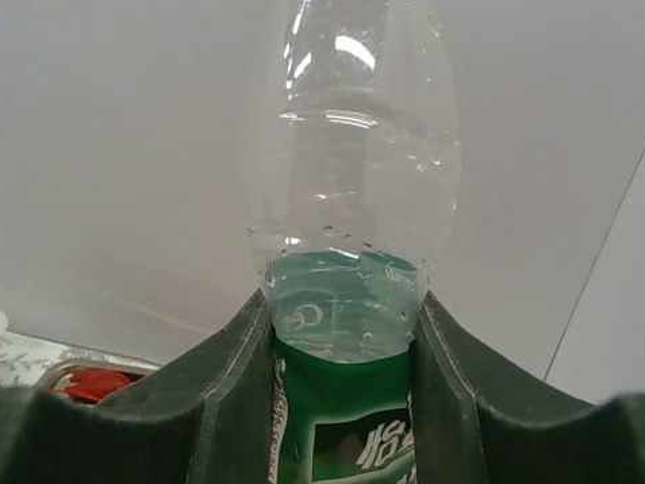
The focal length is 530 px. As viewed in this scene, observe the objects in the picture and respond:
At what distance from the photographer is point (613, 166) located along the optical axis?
0.501 m

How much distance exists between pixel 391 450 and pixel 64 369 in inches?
28.10

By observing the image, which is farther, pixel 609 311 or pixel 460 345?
pixel 609 311

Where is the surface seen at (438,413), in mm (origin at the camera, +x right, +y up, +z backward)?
(20, -29, -89)

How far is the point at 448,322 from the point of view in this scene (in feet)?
0.368

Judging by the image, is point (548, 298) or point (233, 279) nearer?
point (548, 298)

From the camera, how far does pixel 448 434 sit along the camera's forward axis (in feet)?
0.264

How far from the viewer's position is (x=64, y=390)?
69.5 cm

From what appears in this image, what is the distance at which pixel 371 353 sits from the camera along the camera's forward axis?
0.115m

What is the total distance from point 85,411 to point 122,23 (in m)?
0.577

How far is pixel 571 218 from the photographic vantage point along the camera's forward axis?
538mm

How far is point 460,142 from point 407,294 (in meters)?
0.435

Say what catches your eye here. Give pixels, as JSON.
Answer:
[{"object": "water bottle", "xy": [352, 143]}]

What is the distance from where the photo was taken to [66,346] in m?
0.770

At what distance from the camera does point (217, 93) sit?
0.554 meters

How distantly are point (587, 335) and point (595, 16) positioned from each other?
1.035 ft

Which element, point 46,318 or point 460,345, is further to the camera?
point 46,318

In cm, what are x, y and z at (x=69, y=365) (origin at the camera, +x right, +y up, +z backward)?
(-33.9, -16.6, -73.2)
